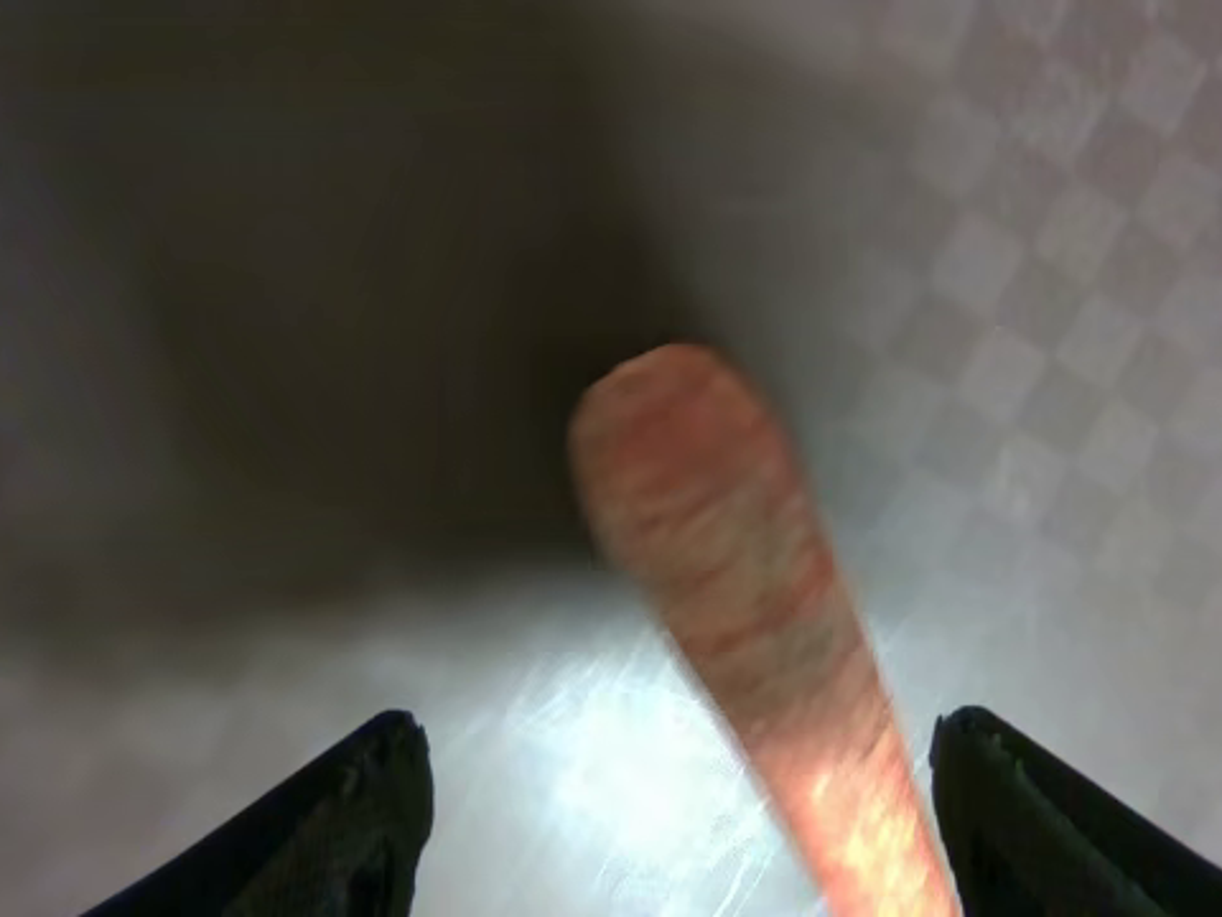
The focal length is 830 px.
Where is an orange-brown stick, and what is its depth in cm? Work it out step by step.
Position in the image: (701, 513)
Endpoints: (697, 676), (855, 611)
Size in the image = √((855 − 697)² + (676 − 611)²) = 171 px
True size ≈ 2.2 cm
Depth = focal length × true size / size in the image = 830 × 2.2 / 171 = 10.7 cm
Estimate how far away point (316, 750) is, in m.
0.120
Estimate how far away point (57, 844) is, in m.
0.116
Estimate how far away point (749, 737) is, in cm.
10.7
